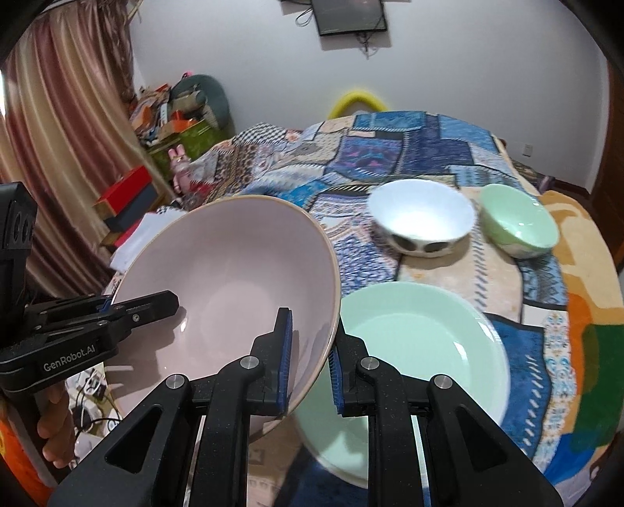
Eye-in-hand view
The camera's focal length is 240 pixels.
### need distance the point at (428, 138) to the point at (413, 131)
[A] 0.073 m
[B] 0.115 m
A

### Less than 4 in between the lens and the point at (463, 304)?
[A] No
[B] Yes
A

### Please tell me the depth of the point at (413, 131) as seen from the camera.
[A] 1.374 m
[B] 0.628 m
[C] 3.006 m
B

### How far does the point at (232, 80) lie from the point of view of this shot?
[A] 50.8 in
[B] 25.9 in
A

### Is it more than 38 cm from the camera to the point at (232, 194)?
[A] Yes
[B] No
A

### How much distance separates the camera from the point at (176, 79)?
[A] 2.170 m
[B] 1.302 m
B

